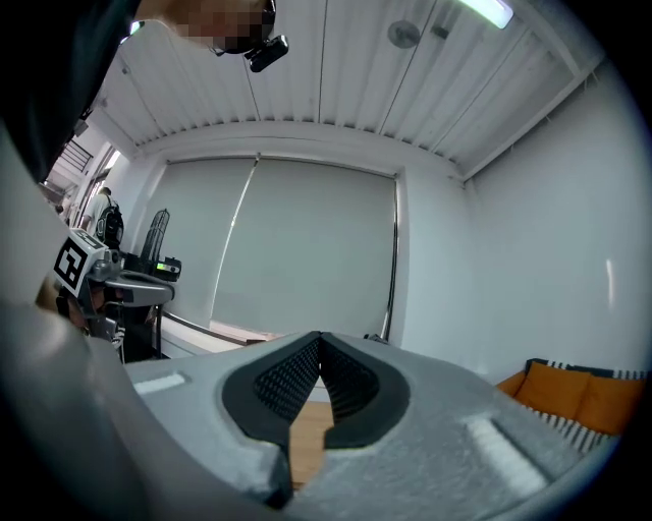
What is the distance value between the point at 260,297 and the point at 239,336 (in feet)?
1.385

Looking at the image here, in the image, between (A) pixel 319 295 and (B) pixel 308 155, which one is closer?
(A) pixel 319 295

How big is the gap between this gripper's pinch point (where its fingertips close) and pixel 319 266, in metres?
1.326

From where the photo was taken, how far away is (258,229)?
144.7 cm

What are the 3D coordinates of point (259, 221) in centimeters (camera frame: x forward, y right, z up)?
(146.4, -67.5, 38.4)

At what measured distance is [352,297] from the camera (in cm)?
140.2

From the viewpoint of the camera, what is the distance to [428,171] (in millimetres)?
1542

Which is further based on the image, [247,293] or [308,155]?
[308,155]

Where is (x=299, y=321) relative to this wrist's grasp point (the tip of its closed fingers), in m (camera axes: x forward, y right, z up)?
(1.214, -0.238, -0.503)

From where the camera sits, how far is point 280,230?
1.465 metres

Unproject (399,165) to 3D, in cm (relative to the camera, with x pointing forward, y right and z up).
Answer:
(154.2, 85.8, 109.8)

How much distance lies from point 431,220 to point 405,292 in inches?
31.95

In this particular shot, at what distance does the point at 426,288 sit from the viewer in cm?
124.0

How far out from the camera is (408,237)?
1363 mm

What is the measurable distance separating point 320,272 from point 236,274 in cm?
79.9

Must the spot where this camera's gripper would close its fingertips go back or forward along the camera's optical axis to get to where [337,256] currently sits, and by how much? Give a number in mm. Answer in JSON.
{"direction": "forward", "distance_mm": 1357}

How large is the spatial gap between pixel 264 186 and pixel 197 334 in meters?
1.682

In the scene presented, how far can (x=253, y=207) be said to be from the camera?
4.881ft

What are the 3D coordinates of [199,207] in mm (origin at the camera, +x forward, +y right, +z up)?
(1440, -1469, 605)

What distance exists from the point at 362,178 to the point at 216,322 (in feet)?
7.160

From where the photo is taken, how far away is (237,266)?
1361mm

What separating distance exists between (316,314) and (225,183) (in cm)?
177.9

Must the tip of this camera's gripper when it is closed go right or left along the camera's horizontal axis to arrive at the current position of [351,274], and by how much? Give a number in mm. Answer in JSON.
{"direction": "right", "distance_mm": 250}

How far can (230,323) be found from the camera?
4.107 feet
